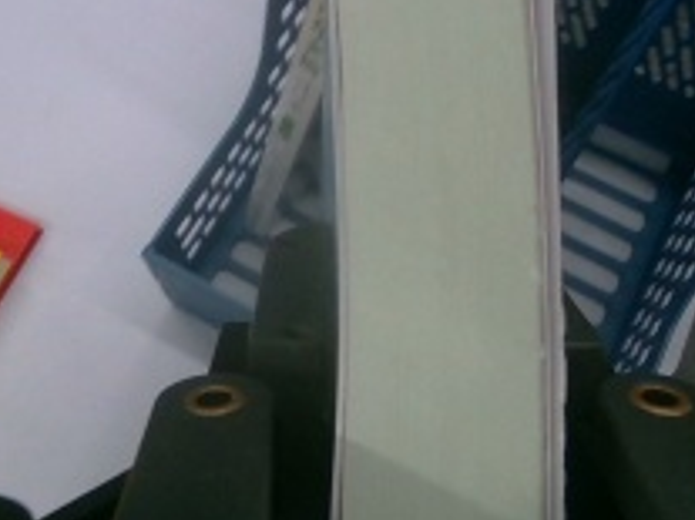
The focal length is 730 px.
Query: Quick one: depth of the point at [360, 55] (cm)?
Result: The point at [360, 55] appears at a camera distance of 7 cm.
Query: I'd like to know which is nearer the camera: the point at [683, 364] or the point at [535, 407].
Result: In the depth comparison of the point at [683, 364] and the point at [535, 407], the closer one is the point at [535, 407].
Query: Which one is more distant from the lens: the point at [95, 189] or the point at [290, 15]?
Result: Out of the point at [95, 189] and the point at [290, 15], the one further from the camera is the point at [95, 189].
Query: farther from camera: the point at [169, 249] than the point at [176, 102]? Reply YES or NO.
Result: NO
